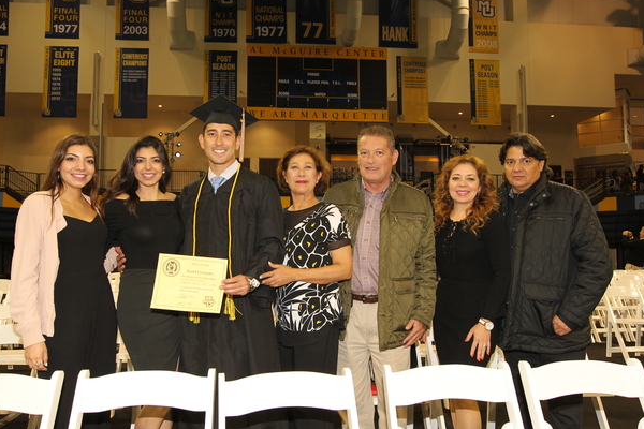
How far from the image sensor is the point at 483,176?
2681 mm

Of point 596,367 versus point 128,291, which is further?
point 128,291

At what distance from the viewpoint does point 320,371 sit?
2.39 meters

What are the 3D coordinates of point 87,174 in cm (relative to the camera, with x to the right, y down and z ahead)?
(-110, -19, 238)

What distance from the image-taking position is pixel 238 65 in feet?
50.7

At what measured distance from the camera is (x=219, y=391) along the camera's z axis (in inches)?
68.9

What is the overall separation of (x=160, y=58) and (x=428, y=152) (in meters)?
9.28

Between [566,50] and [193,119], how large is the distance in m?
12.3

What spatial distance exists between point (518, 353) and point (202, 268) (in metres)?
1.70

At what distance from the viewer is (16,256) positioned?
212 cm

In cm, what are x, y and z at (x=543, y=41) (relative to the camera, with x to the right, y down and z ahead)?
(717, -561, 1660)

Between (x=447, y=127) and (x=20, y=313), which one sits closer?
(x=20, y=313)

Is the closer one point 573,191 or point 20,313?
point 20,313

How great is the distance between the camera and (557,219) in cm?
259

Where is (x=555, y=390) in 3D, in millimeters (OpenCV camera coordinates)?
(875, 662, 1913)

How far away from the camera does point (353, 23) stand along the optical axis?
13920 mm

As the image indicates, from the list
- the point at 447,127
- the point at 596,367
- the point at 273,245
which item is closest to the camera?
the point at 596,367

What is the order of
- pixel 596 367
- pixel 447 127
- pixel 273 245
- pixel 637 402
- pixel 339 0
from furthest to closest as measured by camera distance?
pixel 447 127 → pixel 339 0 → pixel 637 402 → pixel 273 245 → pixel 596 367

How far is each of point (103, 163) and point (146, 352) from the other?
48.9 ft

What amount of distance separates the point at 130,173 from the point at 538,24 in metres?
17.3

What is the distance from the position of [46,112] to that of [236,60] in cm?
479

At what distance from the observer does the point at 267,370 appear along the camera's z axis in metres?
2.26

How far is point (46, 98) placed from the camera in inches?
488
